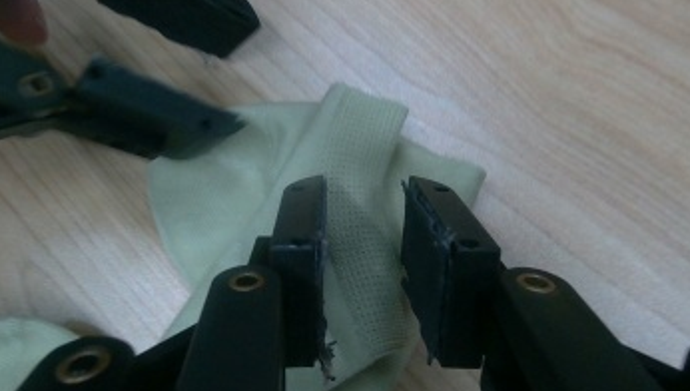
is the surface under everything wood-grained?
Yes, light wood grain.

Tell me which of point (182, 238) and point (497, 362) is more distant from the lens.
It would be point (182, 238).

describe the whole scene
Two black gripper jaws reach in from the bottom, on either side of a textured band on a folded pale green fabric item. A second dark gripper comes in from the upper left, with a bit of what looks like a fingertip in the corner. Everything is over a light wood-grain surface, and more pale green fabric shows at the lower left edge.

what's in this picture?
A close-up of dark gripper jaws over a pale green piece of fabric on a light wood-grain surface.

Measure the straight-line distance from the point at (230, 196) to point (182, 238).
Around 2.3 centimetres, point to point.

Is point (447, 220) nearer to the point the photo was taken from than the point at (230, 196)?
yes

